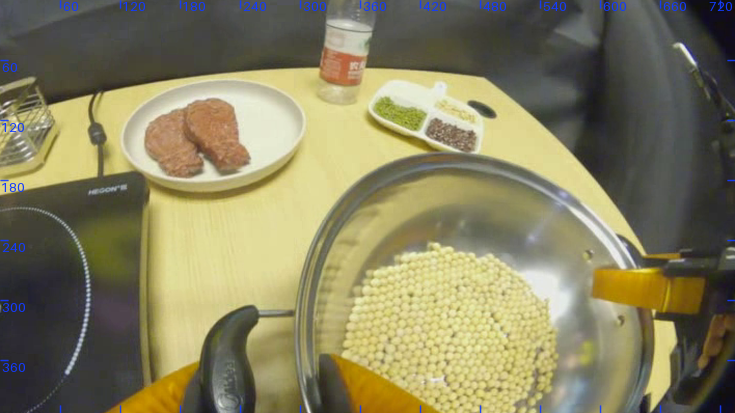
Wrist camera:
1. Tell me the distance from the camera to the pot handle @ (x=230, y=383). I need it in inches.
3.9 inches
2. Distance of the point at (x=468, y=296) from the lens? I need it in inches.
9.7 inches
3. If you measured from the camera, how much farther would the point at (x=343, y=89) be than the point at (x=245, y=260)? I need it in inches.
7.2 inches
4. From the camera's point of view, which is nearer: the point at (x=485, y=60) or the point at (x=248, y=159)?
The point at (x=248, y=159)
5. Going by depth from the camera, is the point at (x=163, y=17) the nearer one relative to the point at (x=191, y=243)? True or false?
False
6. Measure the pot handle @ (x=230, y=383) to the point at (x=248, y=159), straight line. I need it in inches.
10.7 inches
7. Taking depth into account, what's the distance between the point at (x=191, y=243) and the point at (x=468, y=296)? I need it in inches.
9.3 inches
